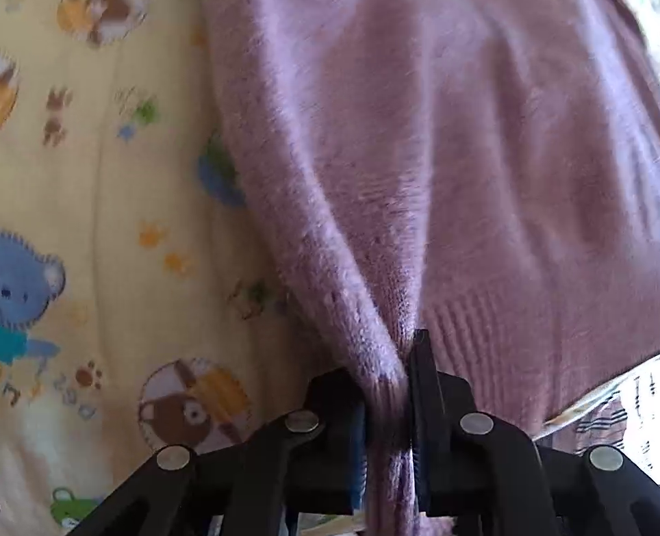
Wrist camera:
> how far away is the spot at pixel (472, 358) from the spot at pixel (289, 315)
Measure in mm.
74 millimetres.
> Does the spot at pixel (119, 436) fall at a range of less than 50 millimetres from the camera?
No.
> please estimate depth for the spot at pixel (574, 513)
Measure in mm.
61 millimetres.
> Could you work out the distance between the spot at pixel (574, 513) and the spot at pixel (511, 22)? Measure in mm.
257 millimetres.
